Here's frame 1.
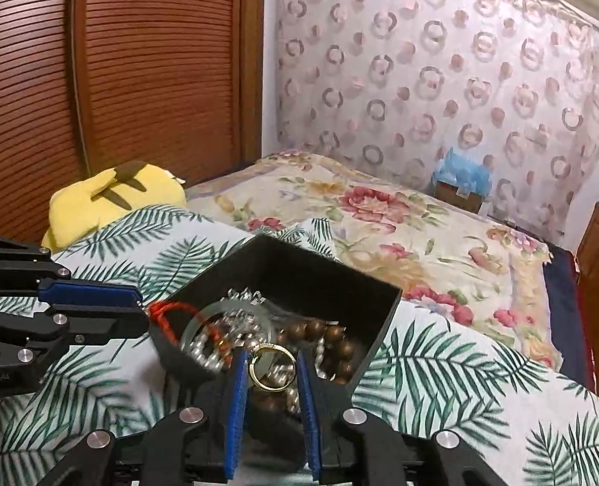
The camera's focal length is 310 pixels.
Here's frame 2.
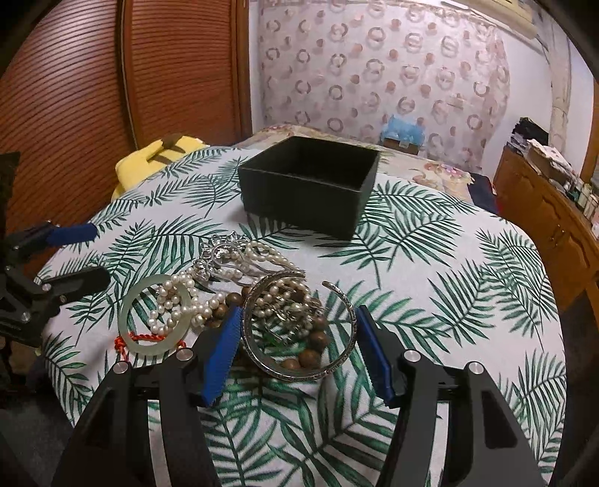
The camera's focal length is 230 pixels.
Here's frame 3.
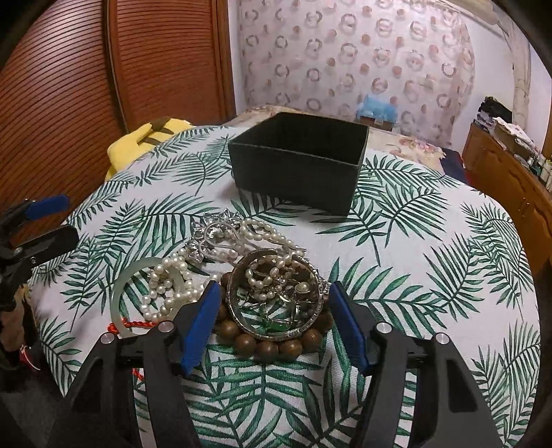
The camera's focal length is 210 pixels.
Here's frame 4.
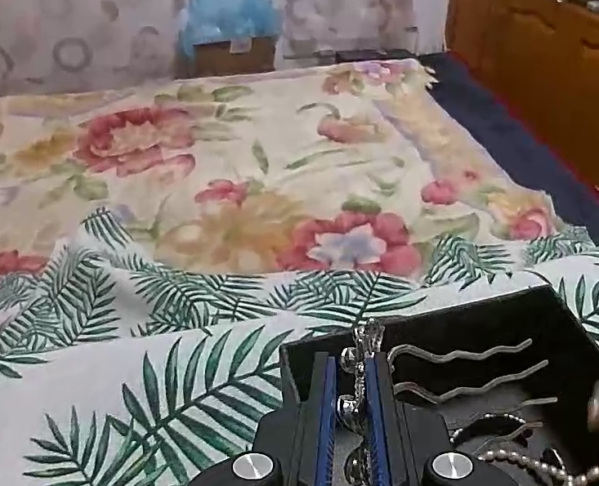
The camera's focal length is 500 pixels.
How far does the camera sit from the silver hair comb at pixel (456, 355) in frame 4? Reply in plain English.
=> Around 8.2 in.
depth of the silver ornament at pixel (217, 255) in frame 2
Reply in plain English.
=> Somewhere near 7.7 in.
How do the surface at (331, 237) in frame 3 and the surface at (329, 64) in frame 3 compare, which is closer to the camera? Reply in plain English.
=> Looks like the surface at (331, 237) in frame 3.
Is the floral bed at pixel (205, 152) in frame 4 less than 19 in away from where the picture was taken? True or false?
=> False
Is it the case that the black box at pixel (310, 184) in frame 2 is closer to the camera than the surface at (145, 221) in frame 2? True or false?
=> True
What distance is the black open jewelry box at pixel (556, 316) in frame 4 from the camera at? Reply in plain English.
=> 7.9 in.
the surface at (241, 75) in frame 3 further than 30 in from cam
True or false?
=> True
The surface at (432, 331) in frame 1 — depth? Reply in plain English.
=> 9.6 in or so.
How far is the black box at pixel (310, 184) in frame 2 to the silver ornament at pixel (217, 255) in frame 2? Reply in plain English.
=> I'd say 4.1 in.
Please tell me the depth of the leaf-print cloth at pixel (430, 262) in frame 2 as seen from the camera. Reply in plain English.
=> About 7.9 in from the camera.
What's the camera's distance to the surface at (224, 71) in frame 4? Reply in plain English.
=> That's 66.4 in.
